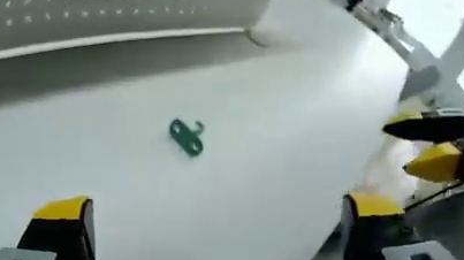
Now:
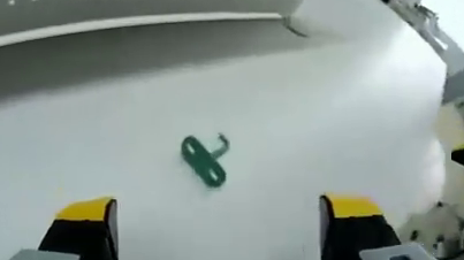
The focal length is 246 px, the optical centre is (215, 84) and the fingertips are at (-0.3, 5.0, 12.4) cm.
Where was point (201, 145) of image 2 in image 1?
[185, 125]
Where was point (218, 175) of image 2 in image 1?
[198, 147]
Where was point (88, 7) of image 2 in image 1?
[73, 27]
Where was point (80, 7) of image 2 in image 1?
[66, 27]
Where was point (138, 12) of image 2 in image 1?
[117, 30]
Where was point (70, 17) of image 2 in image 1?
[59, 36]
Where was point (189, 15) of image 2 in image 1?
[162, 29]
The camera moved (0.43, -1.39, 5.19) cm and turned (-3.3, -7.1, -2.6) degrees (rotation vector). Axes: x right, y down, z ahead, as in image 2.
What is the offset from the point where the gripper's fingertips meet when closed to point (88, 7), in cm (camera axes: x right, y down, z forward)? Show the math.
Same point in image 1: (73, 27)
Lens distortion: too large to triangulate
Depth by eye ≈ 23.1 cm
Right of the camera ≈ -13.8 cm
Down from the camera ≈ -8.4 cm
From the fingertips = (right, down, depth) − fingertips = (-13.8, -8.4, 23.1) − (-0.3, 5.0, 12.4) = (-13.5, -13.4, 10.7) cm
Between the fingers? no
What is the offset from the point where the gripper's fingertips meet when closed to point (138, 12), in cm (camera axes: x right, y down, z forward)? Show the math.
Same point in image 1: (117, 30)
Lens distortion: too large to triangulate
Depth by eye ≈ 27.4 cm
Right of the camera ≈ -9.2 cm
Down from the camera ≈ -8.7 cm
From the fingertips = (right, down, depth) − fingertips = (-9.2, -8.7, 27.4) − (-0.3, 5.0, 12.4) = (-8.9, -13.7, 15.0) cm
Between the fingers? no
